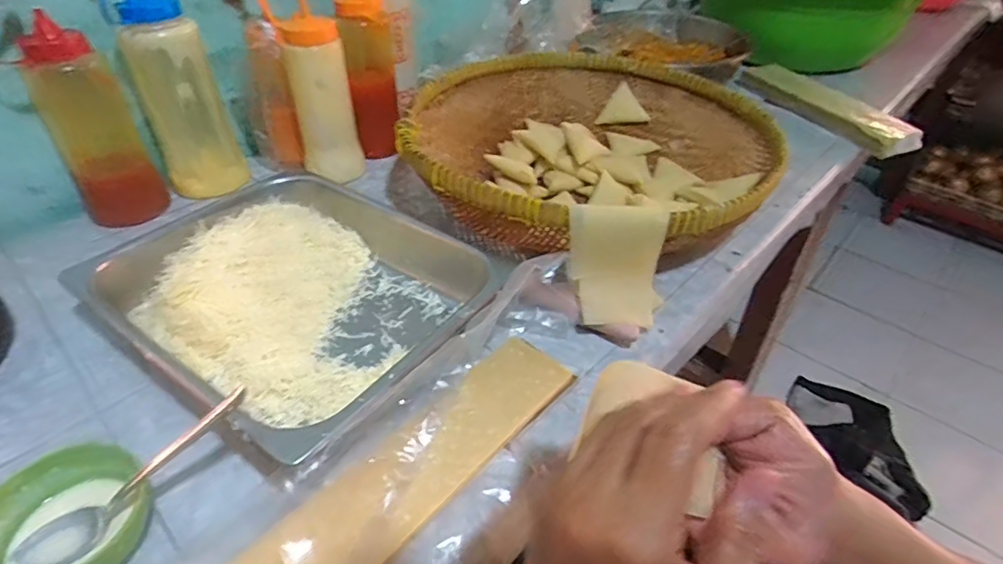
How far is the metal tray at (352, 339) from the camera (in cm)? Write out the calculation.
Opposite edges: (61, 274), (494, 288)
Real size ≈ 40.3 cm
Size in pixels = √((494 − 61)² + (288 − 274)²) = 433 px
Focal length ≈ 560 px
Depth = focal length × real size ÷ size in pixels = 560 × 40.3 ÷ 433 = 52.1 cm
